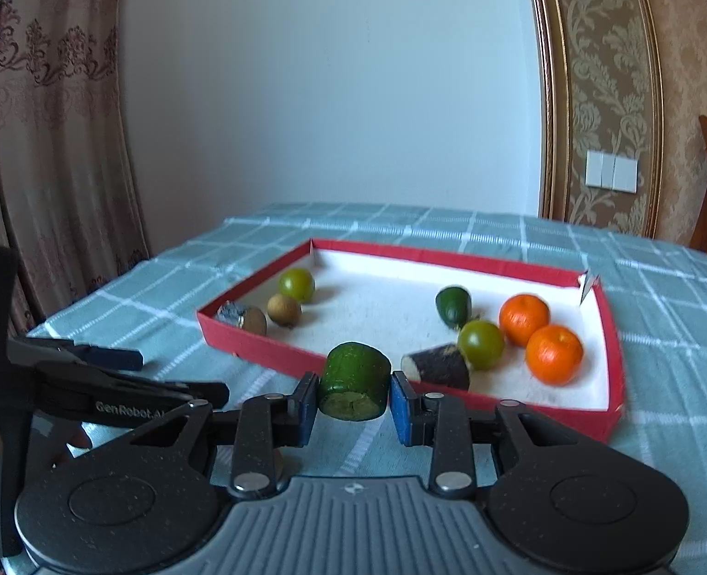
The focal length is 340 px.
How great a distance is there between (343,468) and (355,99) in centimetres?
86.2

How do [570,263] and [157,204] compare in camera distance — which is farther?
[157,204]

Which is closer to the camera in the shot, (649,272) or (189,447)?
(189,447)

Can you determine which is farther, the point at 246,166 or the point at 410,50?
the point at 246,166

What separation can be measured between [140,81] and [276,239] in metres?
0.884

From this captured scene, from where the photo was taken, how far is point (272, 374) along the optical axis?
0.249 m

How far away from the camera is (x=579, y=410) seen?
0.147 m

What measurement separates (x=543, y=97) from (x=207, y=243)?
806mm

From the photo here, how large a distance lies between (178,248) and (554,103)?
0.872 meters

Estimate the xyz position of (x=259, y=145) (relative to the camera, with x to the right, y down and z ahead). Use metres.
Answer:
(-0.267, -0.405, 0.897)

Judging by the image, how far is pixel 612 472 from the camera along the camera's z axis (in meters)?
0.047

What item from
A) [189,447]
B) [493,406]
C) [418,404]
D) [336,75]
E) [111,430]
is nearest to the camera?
[189,447]

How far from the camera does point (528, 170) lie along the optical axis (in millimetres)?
794

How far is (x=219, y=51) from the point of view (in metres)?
0.780

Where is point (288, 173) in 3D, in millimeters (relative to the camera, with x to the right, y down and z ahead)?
(-181, -322, 921)

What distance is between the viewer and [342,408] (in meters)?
0.130

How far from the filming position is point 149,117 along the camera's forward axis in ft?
2.886

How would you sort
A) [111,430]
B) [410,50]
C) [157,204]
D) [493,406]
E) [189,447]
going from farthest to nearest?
[157,204] → [410,50] → [111,430] → [493,406] → [189,447]

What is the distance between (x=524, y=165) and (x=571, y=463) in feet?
3.005

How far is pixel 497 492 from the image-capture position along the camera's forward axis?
49mm

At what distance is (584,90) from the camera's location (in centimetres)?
60.4

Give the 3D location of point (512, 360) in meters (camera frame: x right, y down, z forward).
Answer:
(0.122, 0.055, 0.240)

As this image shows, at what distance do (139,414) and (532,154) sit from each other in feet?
3.068
